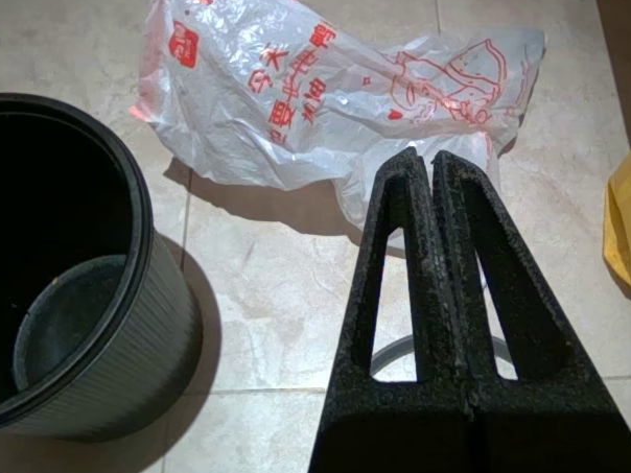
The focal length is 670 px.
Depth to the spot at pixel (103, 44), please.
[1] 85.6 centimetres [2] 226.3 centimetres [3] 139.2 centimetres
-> 1
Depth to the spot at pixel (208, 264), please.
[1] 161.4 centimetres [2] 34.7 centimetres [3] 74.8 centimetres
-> 3
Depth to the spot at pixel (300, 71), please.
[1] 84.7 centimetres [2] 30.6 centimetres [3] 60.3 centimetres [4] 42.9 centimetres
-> 3
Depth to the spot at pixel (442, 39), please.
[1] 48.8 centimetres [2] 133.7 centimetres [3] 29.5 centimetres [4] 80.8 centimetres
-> 4
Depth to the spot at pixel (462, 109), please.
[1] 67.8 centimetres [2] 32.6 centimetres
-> 1
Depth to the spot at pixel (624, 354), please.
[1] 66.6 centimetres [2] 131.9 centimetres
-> 1
